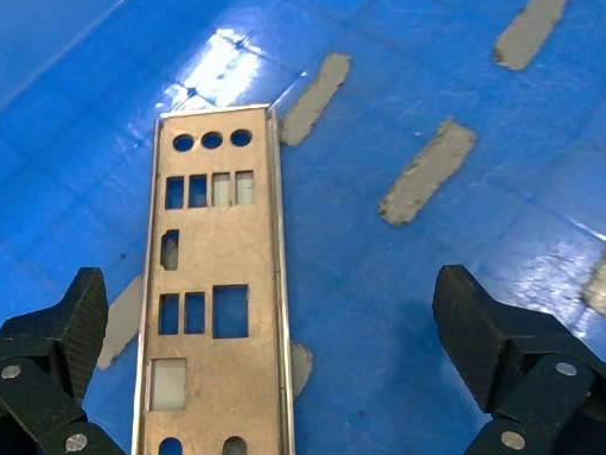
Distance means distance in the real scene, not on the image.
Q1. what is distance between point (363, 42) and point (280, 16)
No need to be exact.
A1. 2 inches

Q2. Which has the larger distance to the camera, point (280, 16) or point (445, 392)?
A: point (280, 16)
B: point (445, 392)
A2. A

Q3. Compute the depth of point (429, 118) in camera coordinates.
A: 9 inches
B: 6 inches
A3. A

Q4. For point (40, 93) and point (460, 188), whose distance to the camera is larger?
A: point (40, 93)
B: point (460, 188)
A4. A

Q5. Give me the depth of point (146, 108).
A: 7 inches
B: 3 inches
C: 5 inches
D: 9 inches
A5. D

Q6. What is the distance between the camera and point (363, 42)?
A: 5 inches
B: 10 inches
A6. B

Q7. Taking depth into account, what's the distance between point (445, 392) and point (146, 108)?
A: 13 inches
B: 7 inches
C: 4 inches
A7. B

